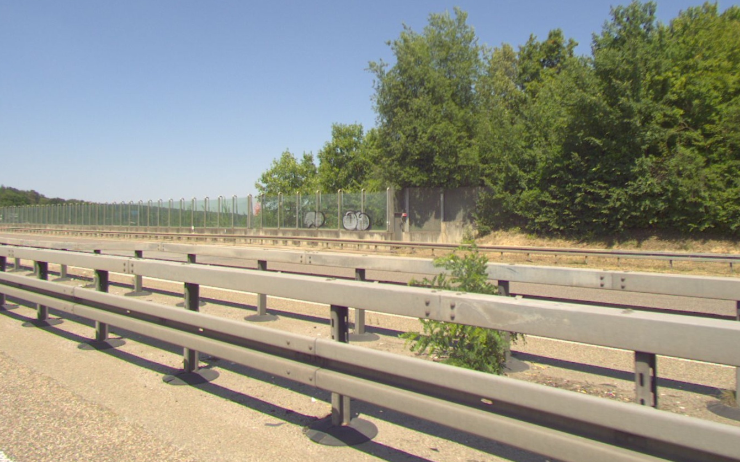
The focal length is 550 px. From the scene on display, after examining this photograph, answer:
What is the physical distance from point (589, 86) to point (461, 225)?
1046 centimetres

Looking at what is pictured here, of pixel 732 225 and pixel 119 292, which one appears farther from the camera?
pixel 732 225

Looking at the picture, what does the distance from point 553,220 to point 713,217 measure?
7.13 meters

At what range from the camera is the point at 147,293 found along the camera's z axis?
11.5m

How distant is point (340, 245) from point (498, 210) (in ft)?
31.1

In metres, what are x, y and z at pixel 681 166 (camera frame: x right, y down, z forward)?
(13.71, -2.76, 23.92)

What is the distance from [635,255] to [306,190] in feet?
93.8

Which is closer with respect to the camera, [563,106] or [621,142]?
[621,142]

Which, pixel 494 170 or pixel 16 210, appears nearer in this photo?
pixel 494 170

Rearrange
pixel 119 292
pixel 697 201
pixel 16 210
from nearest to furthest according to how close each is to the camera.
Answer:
pixel 119 292 < pixel 697 201 < pixel 16 210

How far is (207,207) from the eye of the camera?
4551 cm

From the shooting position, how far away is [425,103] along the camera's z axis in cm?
3105

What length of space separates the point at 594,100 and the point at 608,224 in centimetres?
625

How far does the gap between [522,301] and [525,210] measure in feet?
64.7

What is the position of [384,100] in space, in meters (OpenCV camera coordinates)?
(0.90, -7.63, 32.60)

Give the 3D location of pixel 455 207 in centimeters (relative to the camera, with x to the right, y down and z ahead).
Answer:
(504, -139, 3241)

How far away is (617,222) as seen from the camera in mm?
26390

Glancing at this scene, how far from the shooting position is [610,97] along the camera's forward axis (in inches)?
988

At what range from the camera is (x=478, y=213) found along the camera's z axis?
103ft

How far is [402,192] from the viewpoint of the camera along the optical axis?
32.9 metres

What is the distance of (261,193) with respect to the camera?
4399 cm

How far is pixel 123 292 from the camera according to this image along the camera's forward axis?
11.4 m

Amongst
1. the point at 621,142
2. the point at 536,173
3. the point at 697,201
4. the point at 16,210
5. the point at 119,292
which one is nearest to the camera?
the point at 119,292
